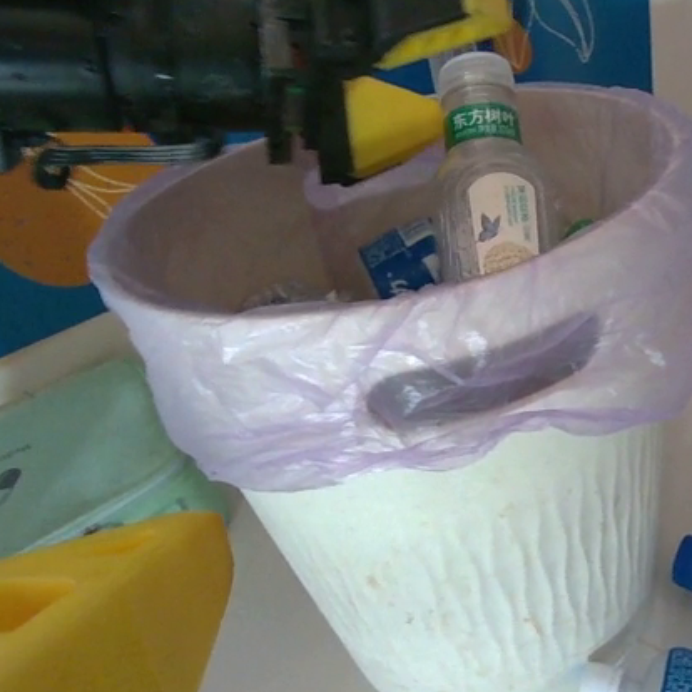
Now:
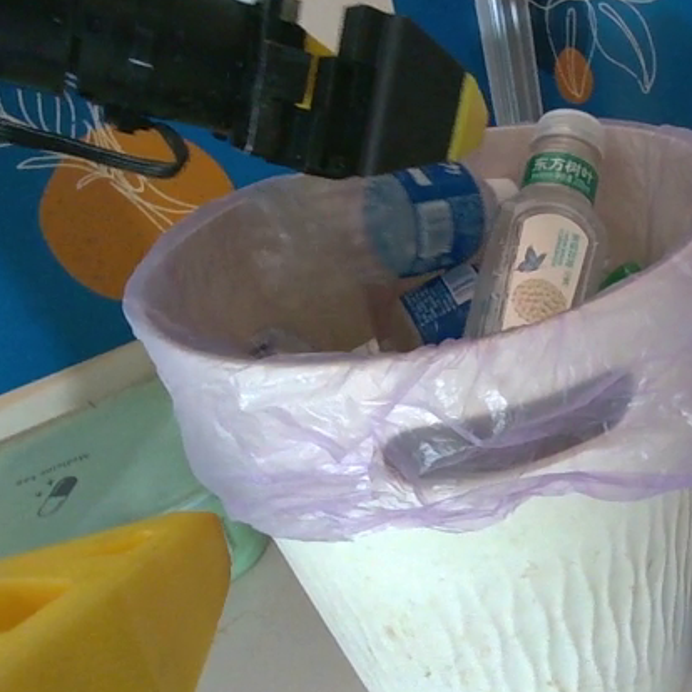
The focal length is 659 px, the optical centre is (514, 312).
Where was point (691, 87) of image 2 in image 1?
[629, 55]
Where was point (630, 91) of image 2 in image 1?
[570, 60]
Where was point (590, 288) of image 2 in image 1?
[552, 238]
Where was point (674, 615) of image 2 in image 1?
[637, 552]
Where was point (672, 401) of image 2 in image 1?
[636, 341]
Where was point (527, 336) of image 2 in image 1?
[502, 279]
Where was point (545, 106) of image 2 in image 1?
hidden
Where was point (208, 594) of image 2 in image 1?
on the gripper
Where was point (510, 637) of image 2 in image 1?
[488, 579]
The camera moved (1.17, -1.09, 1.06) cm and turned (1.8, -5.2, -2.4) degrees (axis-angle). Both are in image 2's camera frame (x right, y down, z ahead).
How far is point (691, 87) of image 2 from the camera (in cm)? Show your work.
In image 1: (629, 55)
Lens distortion: small
Corrected for the turn = (629, 55) rotated by (-1.8, 5.2, 2.4) degrees = (700, 80)
Shift in x = 700 - 691 = 9 px, too small to triangulate
Depth by eye ≈ 59.6 cm
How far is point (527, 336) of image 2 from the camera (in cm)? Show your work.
In image 1: (502, 279)
Lens distortion: small
Corrected for the turn = (502, 279) rotated by (-1.8, 5.2, 2.4) degrees = (563, 300)
Shift in x = 563 - 527 = 36 px
Pixels from centre = 563 - 514 = 49 px
Depth = (focal length * move right - pixels from centre * move ahead) / shift = (659 * 1.17 - 49 * 1.06) / 36 = (771.03 - 51.94) / 36 = 719.09 / 36 = 20.0 cm
